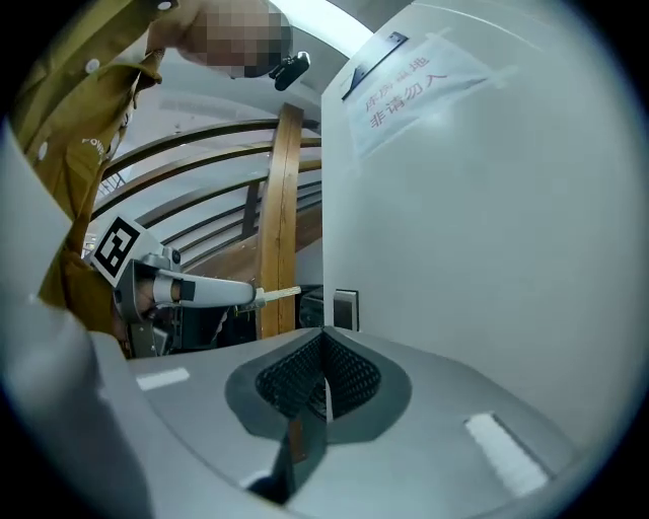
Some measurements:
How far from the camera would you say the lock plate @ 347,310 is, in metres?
~0.311 m
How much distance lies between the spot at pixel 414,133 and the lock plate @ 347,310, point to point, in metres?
~0.360 m
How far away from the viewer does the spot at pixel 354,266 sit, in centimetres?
~31.6 cm
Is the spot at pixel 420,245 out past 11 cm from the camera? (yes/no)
Yes
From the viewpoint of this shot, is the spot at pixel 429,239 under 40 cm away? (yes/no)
Yes
